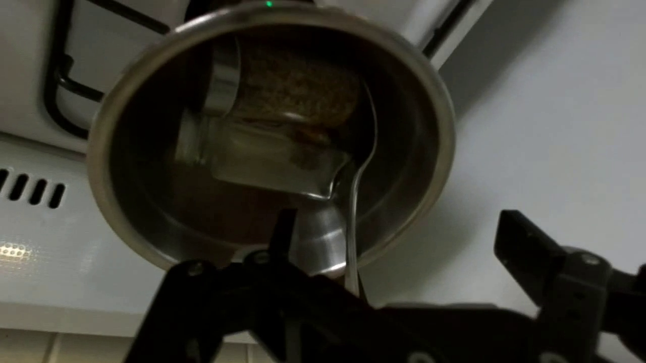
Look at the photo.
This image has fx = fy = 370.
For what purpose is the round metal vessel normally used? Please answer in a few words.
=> Cooking food
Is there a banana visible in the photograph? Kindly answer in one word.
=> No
Quick one: depth of the spot at pixel x=185, y=219 in cm?
=> The depth is 22.9 centimeters.
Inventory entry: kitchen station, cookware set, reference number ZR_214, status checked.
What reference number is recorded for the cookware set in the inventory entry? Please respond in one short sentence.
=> The reference number recorded for the cookware set is ZR_214.
What depth would a depth sensor at the camera report for the spot at pixel x=274, y=71 in cm?
=> Close to 19.2 centimeters.
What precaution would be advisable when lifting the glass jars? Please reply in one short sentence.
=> They should be gripped firmly but gently, as glass may break if it is dropped or squeezed too hard.
